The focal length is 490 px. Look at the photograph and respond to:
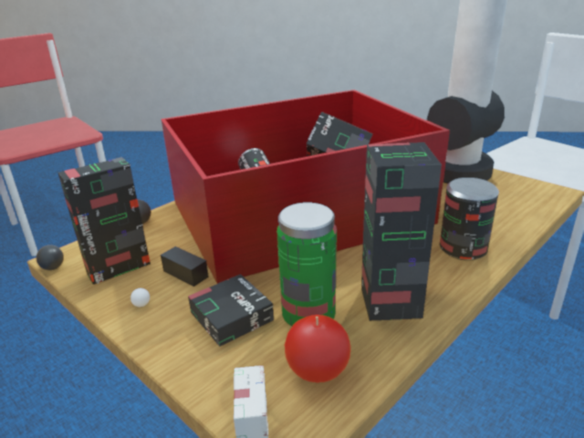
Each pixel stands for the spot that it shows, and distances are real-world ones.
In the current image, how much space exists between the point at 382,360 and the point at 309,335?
11.2 centimetres

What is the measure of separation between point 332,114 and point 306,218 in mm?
498

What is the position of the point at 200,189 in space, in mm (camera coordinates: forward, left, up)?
(681, 127, 41)

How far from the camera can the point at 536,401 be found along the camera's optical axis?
1.396 m

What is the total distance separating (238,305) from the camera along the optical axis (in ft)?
2.083

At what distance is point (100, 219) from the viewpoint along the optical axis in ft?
2.308

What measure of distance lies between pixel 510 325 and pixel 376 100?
1104 millimetres

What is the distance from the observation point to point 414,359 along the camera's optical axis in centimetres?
58.2

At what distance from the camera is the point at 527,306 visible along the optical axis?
1759mm

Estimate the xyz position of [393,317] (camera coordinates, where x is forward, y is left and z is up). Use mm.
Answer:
(641, -133, -128)

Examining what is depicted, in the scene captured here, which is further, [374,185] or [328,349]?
[374,185]

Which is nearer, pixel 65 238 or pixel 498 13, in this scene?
pixel 498 13

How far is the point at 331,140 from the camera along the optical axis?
865mm

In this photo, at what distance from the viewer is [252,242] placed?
71.9 cm

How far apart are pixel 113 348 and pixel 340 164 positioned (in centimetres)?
40.0

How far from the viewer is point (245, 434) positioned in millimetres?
461

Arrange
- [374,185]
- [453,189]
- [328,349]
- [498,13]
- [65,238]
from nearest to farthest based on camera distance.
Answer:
[328,349]
[374,185]
[453,189]
[498,13]
[65,238]
